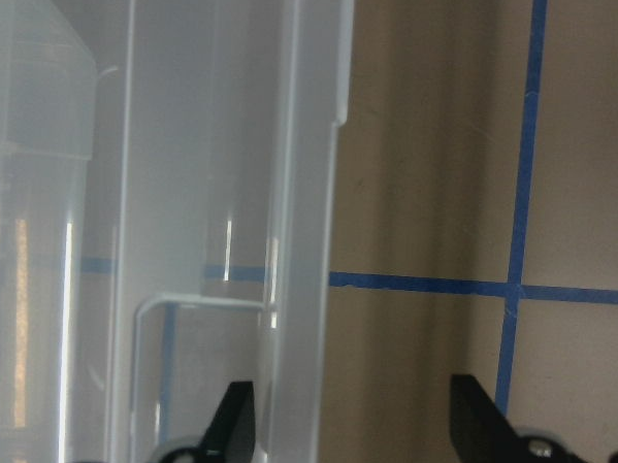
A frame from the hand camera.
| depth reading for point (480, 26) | 31.9 centimetres |
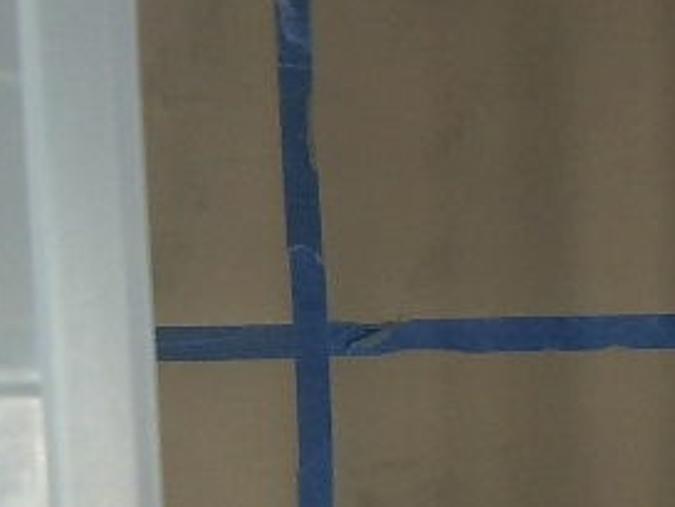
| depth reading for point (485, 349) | 32.3 centimetres |
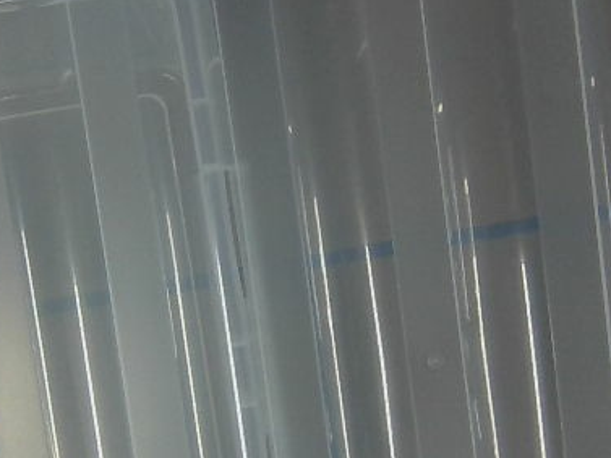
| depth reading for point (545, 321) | 51.0 centimetres |
